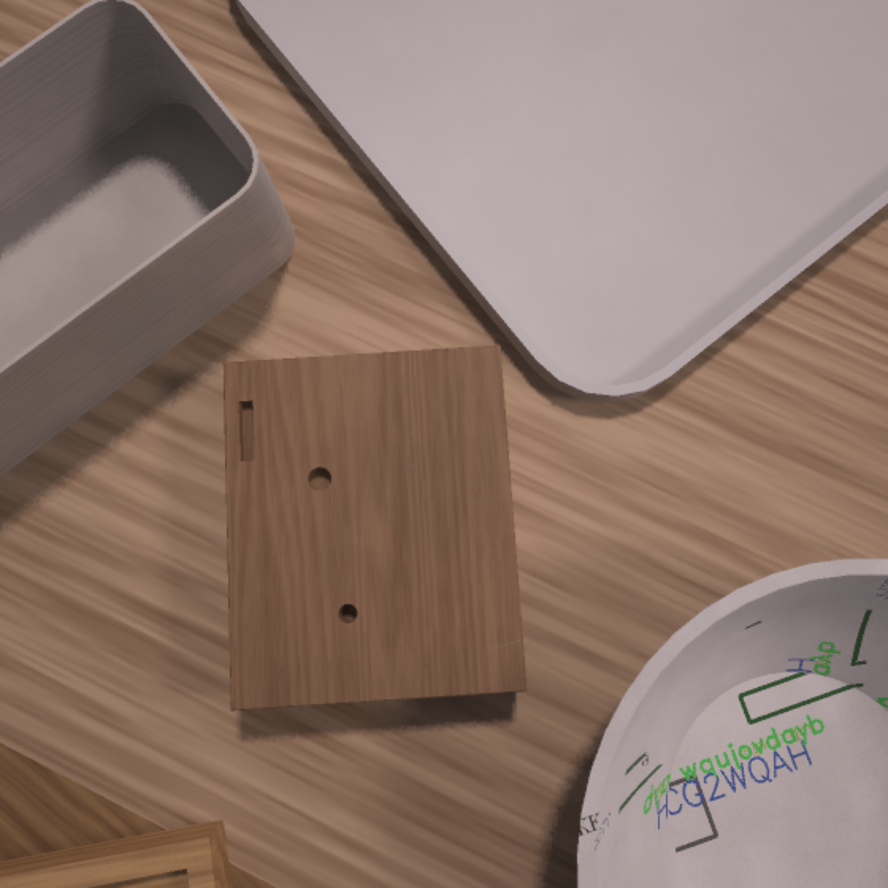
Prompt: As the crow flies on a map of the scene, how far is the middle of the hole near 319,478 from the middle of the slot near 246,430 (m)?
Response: Roughly 0.031 meters.

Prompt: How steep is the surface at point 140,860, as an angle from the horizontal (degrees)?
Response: Roughly 1 degree.

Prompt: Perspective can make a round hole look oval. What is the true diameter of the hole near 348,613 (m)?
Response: Roughly 0.006 meters.

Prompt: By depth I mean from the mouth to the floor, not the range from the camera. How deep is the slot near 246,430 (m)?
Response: Roughly 0.004 meters.

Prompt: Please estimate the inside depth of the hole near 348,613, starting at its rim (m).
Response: Roughly 0.008 meters.

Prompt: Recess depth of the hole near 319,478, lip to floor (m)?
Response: Roughly 0.006 meters.

